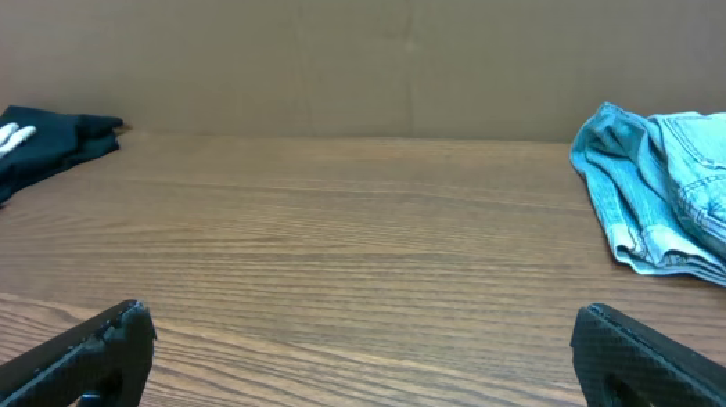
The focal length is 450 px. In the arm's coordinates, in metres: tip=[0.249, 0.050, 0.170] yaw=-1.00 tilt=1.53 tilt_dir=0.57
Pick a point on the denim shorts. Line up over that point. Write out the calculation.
Denim shorts: pixel (696, 177)
Where the gripper would land: below the picture
Error right in the picture ≈ 0.273 m
Error up in the picture ≈ 0.264 m
Picture right, in the arm's axes = (cos(yaw), sin(yaw)) = (cos(-1.00), sin(-1.00)) = (0.540, -0.841)
Picture up, in the arm's axes = (-sin(yaw), cos(yaw)) = (0.841, 0.540)
Move = error right × picture right + error up × picture up = 0.273 × (0.540, -0.841) + 0.264 × (0.841, 0.540) = (0.369, -0.087) m
Target = tip + move = (0.249, 0.050) + (0.369, -0.087) = (0.618, -0.037) m
Length of the move = √(0.369² + (-0.087)²) = 0.379 m
Already lined up (within 0.02 m)? 0.379 ≥ 0.02, so no
